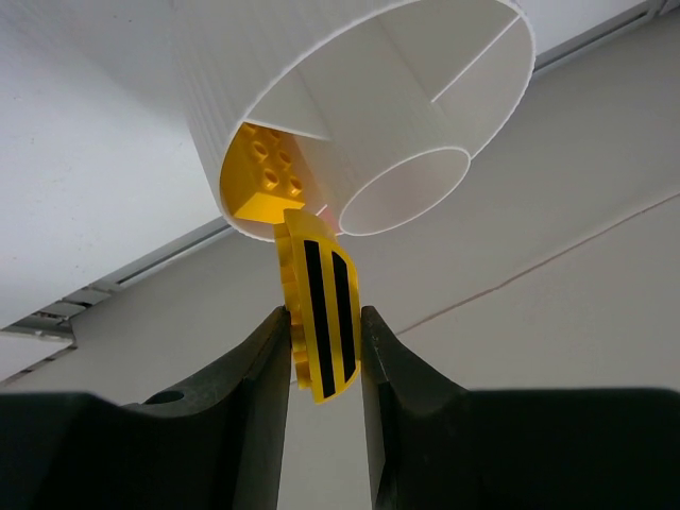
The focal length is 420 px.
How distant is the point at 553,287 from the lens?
0.380 meters

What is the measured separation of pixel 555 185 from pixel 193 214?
1.091 ft

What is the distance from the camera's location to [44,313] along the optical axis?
1.344 ft

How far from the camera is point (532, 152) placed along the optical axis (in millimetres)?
411

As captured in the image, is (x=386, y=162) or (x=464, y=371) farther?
(x=464, y=371)

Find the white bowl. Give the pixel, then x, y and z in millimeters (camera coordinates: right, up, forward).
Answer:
(245, 54), at (-30, 63, 130)

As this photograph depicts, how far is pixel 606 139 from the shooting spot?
402 mm

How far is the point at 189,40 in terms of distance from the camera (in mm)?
153

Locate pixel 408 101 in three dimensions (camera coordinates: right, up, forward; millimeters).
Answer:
(26, 60, 161)

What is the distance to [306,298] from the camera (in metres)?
0.137

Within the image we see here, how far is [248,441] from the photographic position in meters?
0.074

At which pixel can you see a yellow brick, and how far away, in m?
(262, 175), 0.183 m

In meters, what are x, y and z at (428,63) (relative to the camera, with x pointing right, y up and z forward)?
(0.034, 0.078, 0.166)

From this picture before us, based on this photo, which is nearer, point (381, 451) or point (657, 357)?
point (381, 451)

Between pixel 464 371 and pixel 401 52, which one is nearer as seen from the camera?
pixel 401 52

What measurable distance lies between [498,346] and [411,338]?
7.8cm

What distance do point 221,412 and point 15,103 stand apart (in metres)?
0.214

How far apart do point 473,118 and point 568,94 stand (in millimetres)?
270

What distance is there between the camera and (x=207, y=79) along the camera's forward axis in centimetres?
14.4
